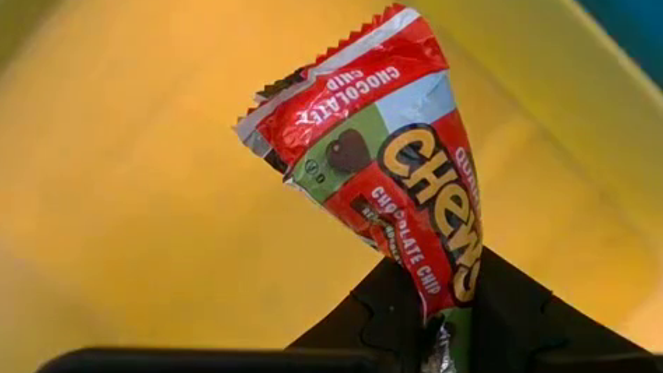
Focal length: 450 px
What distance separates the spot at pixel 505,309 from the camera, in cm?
About 6.6 cm.
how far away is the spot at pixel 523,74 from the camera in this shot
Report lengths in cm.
About 15.6 cm.
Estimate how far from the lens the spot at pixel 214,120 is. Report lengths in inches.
About 6.5 in.
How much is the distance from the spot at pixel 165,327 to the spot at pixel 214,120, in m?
About 0.080 m.
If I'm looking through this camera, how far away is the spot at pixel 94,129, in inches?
About 6.5 in.
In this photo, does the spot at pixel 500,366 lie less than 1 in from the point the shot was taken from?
No.
